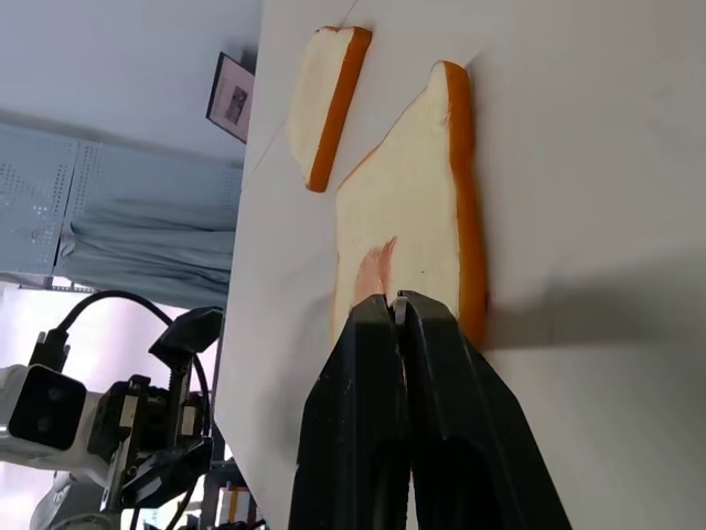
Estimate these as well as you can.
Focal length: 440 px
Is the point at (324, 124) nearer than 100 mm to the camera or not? No.
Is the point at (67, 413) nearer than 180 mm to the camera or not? No.
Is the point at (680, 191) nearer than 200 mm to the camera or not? Yes.
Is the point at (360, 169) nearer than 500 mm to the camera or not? Yes.
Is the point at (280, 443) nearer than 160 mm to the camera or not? No.
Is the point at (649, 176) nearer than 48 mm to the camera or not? No.
